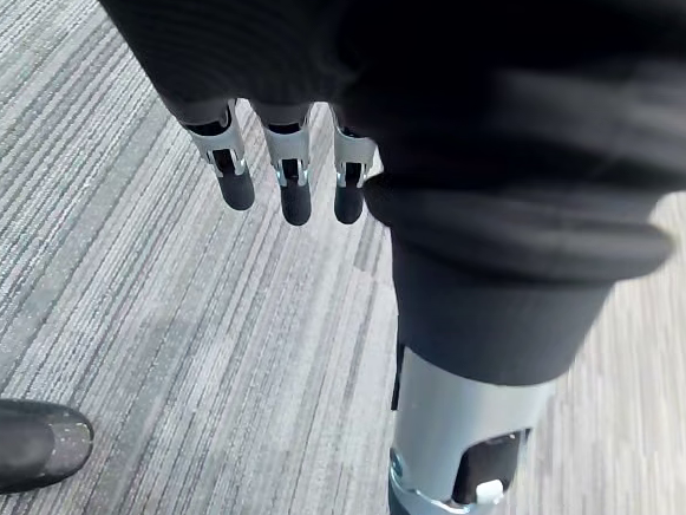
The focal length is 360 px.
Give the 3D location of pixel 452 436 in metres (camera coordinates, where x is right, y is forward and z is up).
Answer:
(0.023, 0.073, -0.038)

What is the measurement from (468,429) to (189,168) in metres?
0.400

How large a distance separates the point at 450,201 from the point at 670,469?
1427mm

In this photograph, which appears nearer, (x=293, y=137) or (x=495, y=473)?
(x=495, y=473)

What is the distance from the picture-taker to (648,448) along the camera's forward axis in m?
0.892

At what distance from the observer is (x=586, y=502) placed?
67.1 cm

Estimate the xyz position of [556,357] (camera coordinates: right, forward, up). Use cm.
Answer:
(4.2, 6.7, -2.0)

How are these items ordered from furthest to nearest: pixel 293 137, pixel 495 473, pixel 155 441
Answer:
pixel 155 441 → pixel 293 137 → pixel 495 473

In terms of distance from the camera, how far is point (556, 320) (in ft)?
0.203

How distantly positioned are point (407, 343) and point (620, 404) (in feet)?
3.582

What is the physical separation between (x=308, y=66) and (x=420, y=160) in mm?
28

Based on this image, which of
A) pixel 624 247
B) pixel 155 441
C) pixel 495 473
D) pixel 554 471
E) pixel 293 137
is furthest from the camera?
pixel 554 471

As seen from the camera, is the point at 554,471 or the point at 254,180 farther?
the point at 554,471

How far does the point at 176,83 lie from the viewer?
8.3 cm

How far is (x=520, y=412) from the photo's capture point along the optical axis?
0.071 m

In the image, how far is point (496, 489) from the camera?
0.082 meters

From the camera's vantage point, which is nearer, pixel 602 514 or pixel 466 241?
pixel 466 241

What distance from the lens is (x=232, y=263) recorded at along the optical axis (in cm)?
39.4

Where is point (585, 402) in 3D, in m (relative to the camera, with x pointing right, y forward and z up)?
(0.534, 0.748, -0.319)

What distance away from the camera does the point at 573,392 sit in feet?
2.392

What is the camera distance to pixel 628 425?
0.850 meters

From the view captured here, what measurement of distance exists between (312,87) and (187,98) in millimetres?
35

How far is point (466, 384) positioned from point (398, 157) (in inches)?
1.76
